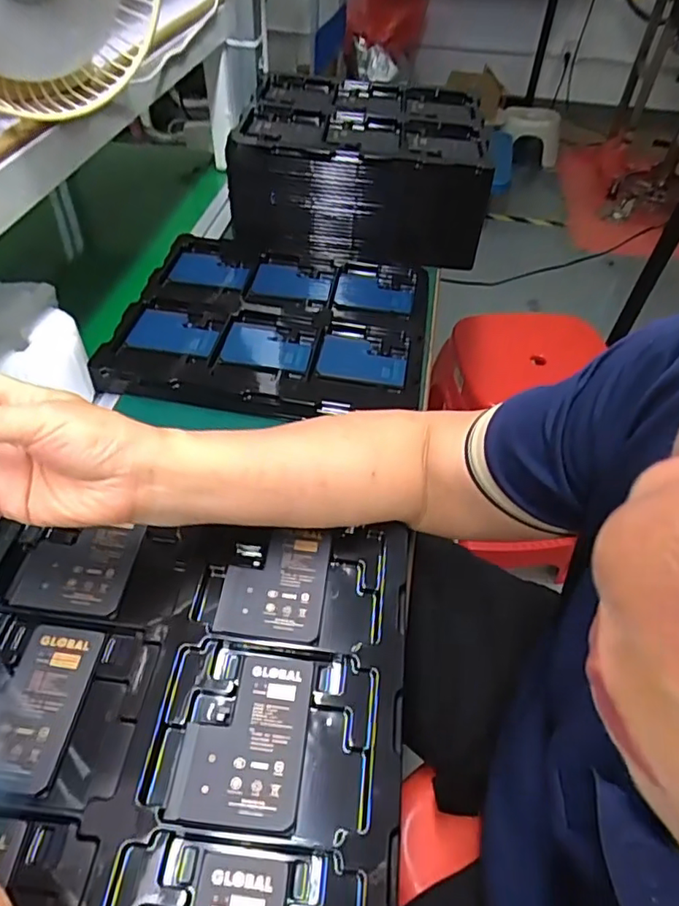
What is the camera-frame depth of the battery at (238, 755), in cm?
32.7
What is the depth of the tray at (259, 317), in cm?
66.0
